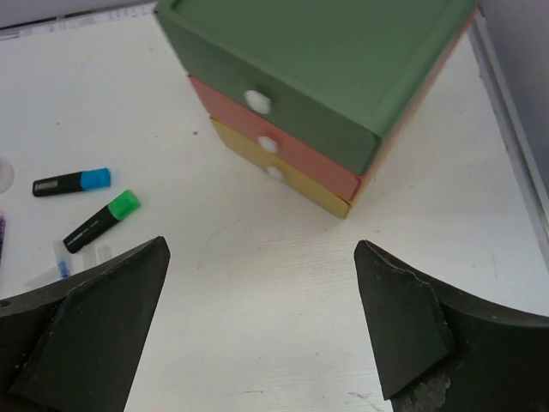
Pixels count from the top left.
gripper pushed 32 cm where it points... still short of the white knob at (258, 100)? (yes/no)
no
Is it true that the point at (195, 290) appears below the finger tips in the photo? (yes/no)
yes
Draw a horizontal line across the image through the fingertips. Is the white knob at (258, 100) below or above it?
above
